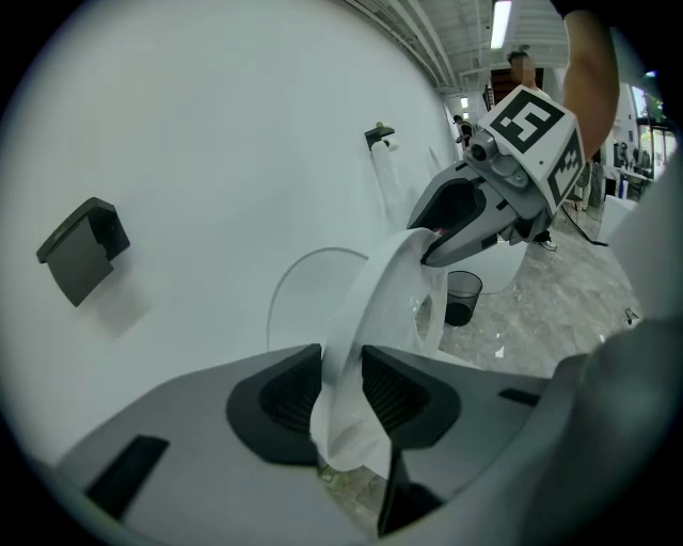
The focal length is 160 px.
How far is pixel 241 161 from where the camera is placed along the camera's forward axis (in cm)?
33.4

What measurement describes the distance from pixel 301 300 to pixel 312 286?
2.6cm

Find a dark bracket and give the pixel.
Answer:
(82, 249)

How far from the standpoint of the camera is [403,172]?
97.9 centimetres

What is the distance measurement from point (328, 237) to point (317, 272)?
14.33 inches

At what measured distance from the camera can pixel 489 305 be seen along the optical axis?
842 millimetres

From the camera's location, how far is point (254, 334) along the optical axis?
1.400 ft

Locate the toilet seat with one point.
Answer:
[377,285]

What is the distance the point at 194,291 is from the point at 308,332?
0.315 m

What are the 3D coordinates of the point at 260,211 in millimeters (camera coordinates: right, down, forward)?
(-222, -164, 400)

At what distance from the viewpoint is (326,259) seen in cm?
25.7

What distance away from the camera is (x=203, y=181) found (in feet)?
0.923

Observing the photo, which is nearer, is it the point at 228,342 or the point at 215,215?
the point at 215,215

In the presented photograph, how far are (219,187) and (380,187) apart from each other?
0.734 metres

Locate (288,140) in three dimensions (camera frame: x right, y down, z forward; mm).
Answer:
(-167, -415, 411)

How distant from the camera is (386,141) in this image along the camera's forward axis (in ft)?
2.099

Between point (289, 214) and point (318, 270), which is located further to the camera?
point (289, 214)

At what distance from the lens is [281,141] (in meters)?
0.396

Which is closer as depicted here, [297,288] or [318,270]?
[297,288]
